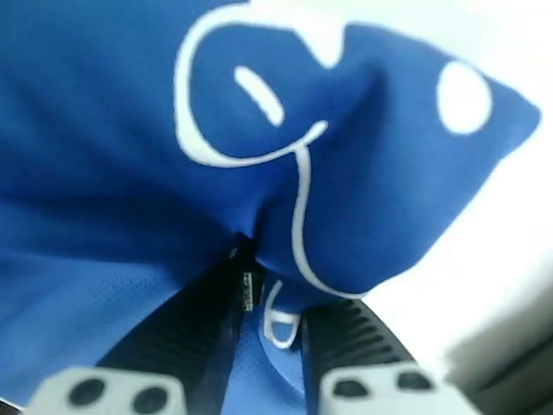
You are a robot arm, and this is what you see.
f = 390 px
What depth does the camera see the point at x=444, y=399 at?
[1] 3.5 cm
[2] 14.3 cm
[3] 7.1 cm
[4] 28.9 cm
[3]

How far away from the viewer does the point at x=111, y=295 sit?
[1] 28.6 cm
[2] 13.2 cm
[2]

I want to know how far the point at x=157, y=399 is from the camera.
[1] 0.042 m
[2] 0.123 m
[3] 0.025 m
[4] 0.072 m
[4]

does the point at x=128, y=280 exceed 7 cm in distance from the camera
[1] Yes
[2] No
[1]

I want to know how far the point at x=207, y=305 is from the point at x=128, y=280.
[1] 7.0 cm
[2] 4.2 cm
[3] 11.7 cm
[2]

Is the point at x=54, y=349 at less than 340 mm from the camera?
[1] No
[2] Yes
[2]

